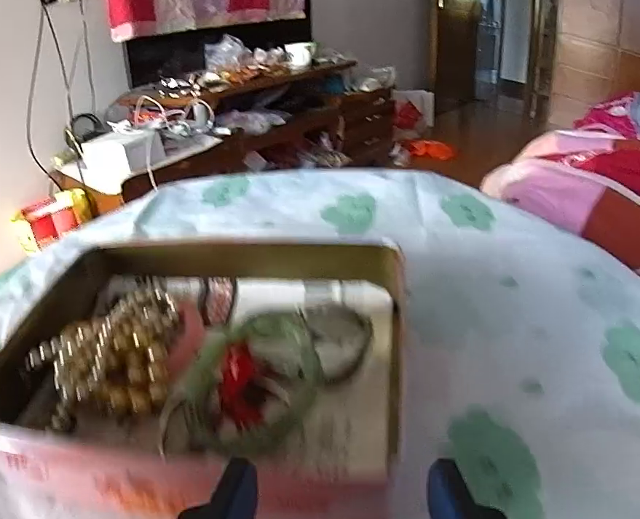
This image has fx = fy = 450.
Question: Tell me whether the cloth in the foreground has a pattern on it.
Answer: Yes, green flowers.

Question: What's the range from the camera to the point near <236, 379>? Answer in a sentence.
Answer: Seen from the camera, the point near <236, 379> lies at a depth of 19.0 cm.

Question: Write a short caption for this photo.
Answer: An open tin of beads and bangles sits on a floral cloth in a cluttered room.

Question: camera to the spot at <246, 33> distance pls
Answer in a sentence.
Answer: The estimated depth of the spot at <246, 33> from the camera is 157.8 cm.

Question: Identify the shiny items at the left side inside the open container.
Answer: They are strings of gold-coloured beads.

